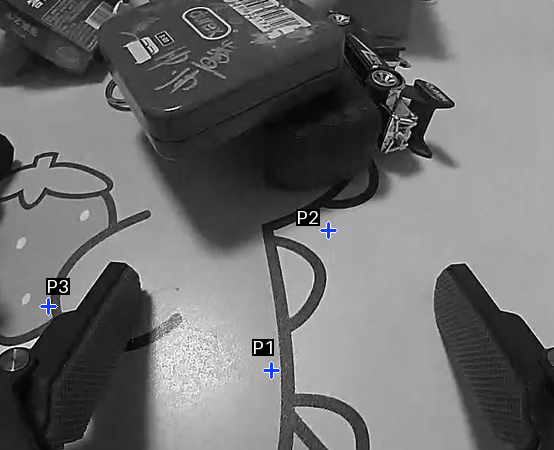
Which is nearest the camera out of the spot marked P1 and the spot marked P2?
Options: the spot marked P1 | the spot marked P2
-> the spot marked P1
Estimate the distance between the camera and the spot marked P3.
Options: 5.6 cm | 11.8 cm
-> 11.8 cm
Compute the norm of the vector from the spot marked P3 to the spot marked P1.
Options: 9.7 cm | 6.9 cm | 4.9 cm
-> 6.9 cm
